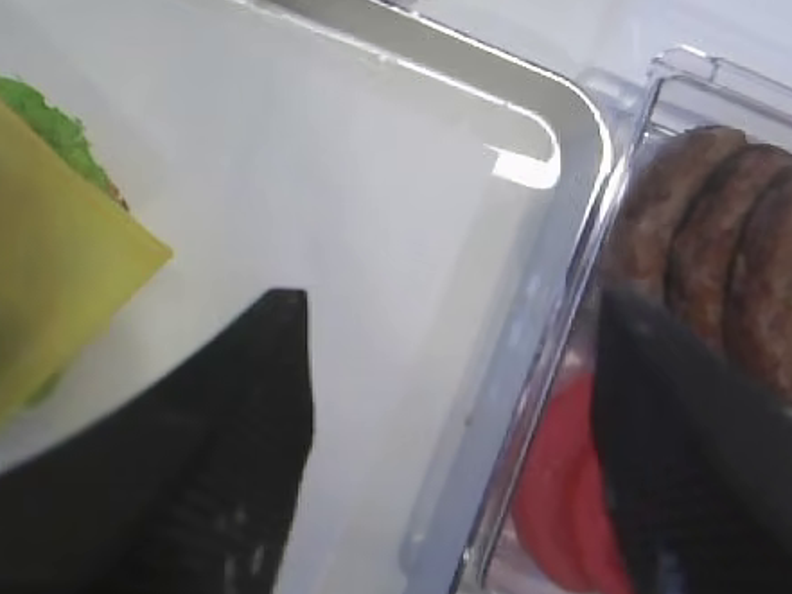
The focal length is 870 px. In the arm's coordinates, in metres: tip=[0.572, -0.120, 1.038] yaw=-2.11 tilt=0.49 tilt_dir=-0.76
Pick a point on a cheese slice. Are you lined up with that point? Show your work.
Cheese slice: at (9, 262)
Where the gripper would land: (388, 315)
Error right in the picture ~ -0.115 m
Error up in the picture ~ 0.020 m
Picture right, in the arm's axes = (cos(yaw), sin(yaw)) = (cos(-2.11), sin(-2.11)) = (-0.513, -0.858)
Picture up, in the arm's axes = (-sin(yaw), cos(yaw)) = (0.858, -0.513)
Move = error right * picture right + error up * picture up = -0.115 * (-0.513, -0.858) + 0.020 * (0.858, -0.513) = (0.076, 0.088) m
Goal = tip + move = (0.572, -0.120) + (0.076, 0.088) = (0.648, -0.032) m
Distance to move = sqrt(0.076**2 + 0.088**2) = 0.116 m
Lined up (within 0.02 m)? 0.116 >= 0.02, so no
